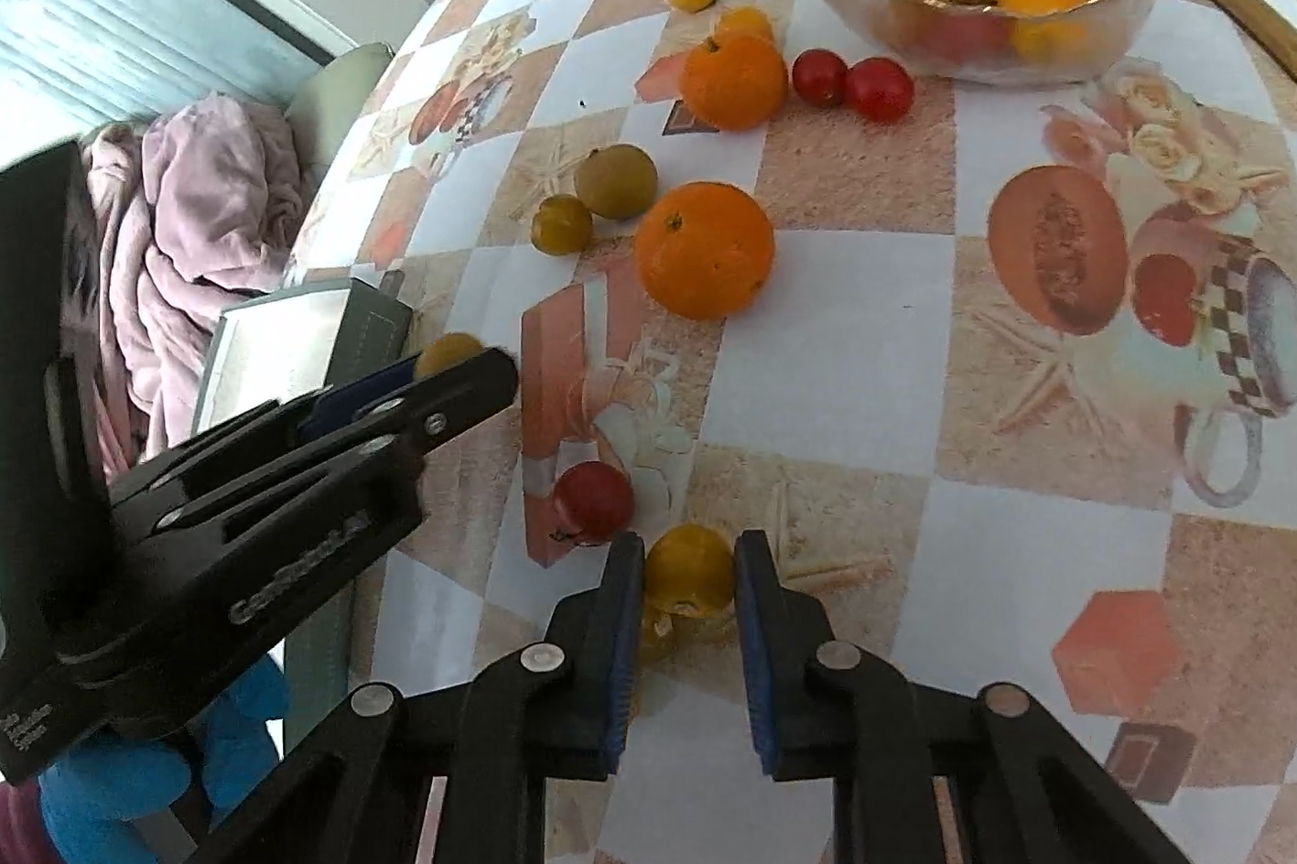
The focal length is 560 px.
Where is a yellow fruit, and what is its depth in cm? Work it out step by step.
Position in the image: (686, 570)
Edges: (689, 523), (689, 617)
Size in pixels = 617 - 523 = 94 px
Real size ≈ 2.1 cm
Depth = focal length × real size / size in pixels = 560 × 2.1 / 94 = 12.5 cm
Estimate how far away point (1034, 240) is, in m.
0.125
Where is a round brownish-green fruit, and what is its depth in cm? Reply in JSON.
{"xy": [615, 178], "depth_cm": 17.2}
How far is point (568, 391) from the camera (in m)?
0.182
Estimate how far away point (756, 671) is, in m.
0.082
